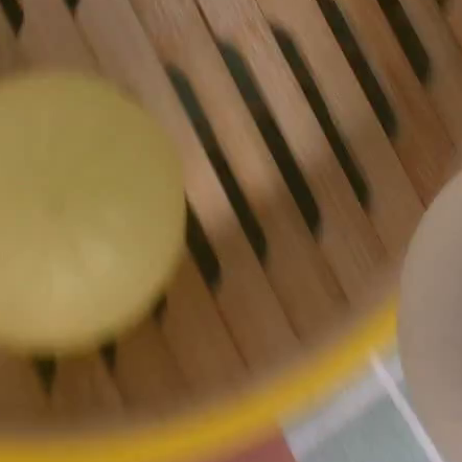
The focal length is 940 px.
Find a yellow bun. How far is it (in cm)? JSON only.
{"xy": [47, 189], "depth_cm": 17.9}
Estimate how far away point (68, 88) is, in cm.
19.1
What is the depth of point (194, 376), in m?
0.21
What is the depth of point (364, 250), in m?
0.23
